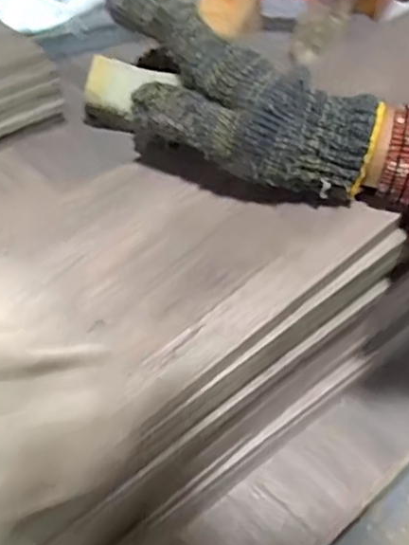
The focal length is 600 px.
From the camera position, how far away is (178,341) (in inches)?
10.83

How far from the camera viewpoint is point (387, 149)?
0.312 meters

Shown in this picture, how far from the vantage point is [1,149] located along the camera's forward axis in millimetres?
694

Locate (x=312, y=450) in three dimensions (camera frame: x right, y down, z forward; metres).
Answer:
(0.082, 0.135, 0.458)

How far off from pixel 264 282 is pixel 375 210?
88 mm

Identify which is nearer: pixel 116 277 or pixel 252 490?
pixel 116 277

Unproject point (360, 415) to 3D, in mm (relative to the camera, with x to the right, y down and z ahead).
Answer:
(124, 114, 484)

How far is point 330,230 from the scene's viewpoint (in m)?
0.331

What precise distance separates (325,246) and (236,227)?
4.8cm

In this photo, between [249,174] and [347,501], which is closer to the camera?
[249,174]

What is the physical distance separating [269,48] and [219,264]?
0.702 meters

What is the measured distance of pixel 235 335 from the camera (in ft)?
0.915

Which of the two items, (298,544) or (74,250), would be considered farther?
(298,544)

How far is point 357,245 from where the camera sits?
0.327 meters

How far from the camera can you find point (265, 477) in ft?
1.450

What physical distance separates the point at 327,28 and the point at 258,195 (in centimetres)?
57.5

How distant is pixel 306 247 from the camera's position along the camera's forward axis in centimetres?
32.0

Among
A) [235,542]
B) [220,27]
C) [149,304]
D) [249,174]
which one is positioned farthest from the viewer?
[220,27]

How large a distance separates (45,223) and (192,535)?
0.767 feet

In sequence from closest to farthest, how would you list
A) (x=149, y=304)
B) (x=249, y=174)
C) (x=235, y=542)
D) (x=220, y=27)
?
(x=149, y=304), (x=249, y=174), (x=235, y=542), (x=220, y=27)

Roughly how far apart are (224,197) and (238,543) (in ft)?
0.784

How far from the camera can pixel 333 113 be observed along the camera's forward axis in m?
0.315

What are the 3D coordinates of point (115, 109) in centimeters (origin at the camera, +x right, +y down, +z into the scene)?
(-4.9, -8.9, 32.9)
